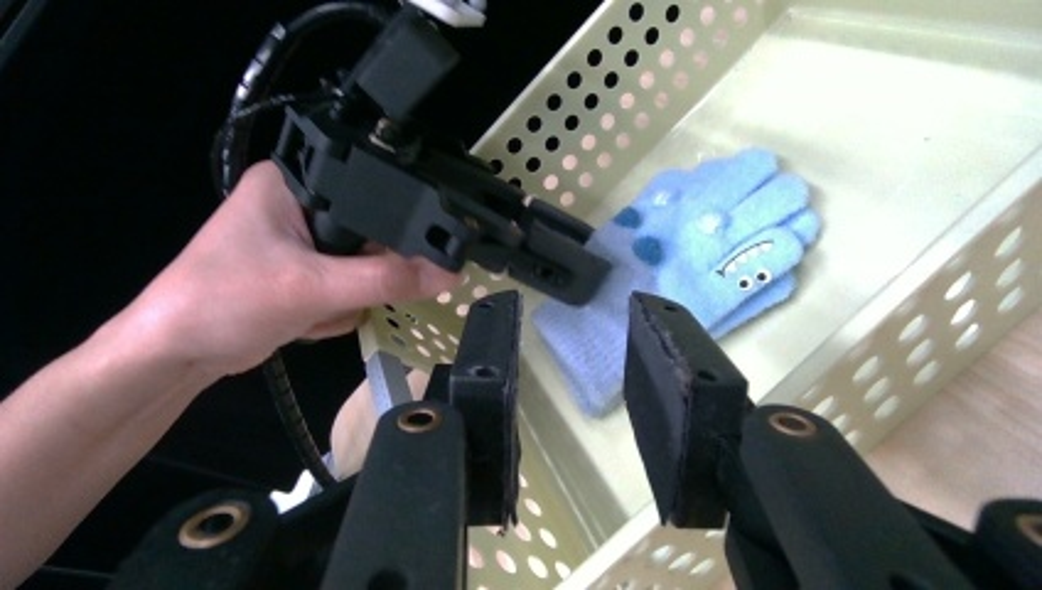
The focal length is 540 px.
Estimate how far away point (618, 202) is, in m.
0.311
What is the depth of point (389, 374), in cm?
23.7
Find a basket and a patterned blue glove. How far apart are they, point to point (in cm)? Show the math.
Basket: at (883, 89), depth ≈ 23.3 cm
Patterned blue glove: at (704, 244), depth ≈ 22.8 cm
Offset in the image plane ≈ 10.7 cm
Depth offset = 23.3 - 22.8 = 0.5 cm
Total distance = √(offset in the image plane² + depth offset²) = √(10.7² + 0.5²) = 10.7 cm
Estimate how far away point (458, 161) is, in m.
0.252
